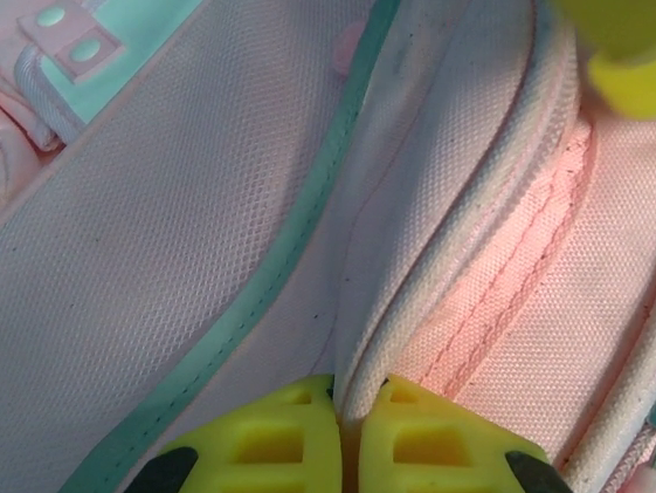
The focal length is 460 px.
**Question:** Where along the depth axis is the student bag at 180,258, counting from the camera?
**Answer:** about 121 mm

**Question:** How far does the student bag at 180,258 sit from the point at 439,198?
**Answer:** about 72 mm

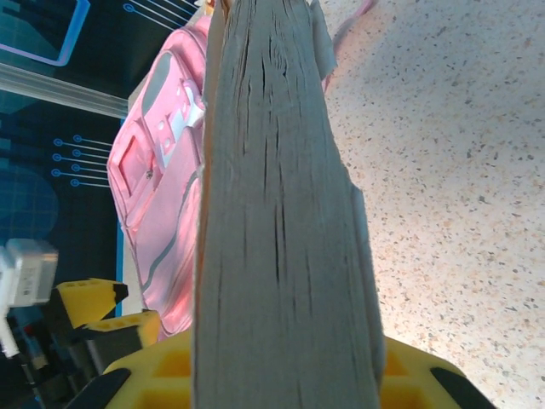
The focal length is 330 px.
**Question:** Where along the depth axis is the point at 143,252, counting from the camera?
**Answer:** about 436 mm

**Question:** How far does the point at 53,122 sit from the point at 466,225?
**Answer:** about 869 mm

